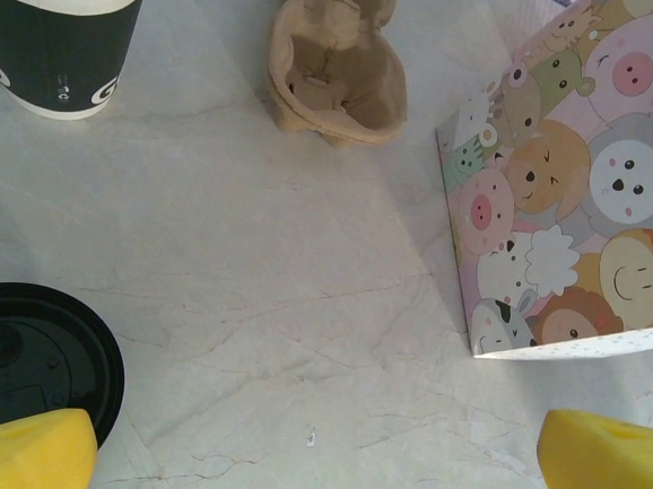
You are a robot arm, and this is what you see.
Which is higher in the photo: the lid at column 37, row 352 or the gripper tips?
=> the lid at column 37, row 352
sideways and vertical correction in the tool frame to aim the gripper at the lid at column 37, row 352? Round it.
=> left by 0.13 m, then down by 0.05 m
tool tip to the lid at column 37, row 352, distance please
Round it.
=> 0.17 m
